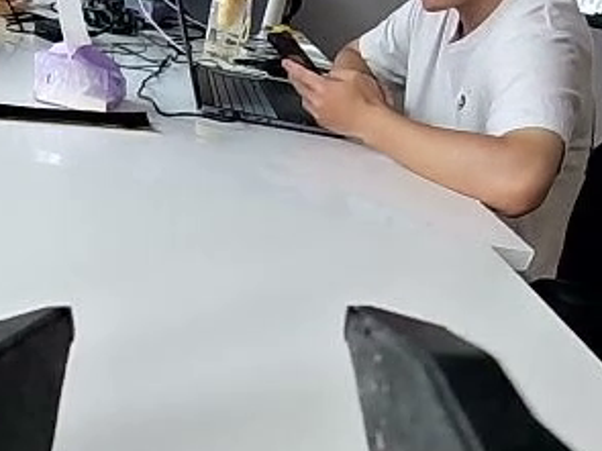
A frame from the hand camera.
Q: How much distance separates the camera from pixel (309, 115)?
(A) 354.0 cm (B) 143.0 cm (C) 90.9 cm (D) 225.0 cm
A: C
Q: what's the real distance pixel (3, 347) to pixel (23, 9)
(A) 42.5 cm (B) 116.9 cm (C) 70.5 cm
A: B
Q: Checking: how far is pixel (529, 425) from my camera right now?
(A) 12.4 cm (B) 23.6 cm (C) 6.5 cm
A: C
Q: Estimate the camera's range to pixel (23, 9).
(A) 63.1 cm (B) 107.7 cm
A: B
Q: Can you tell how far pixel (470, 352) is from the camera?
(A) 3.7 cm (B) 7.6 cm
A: B
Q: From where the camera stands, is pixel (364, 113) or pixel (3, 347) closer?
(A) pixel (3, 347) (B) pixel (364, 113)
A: A
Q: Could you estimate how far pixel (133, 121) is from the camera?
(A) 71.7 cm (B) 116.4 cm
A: A
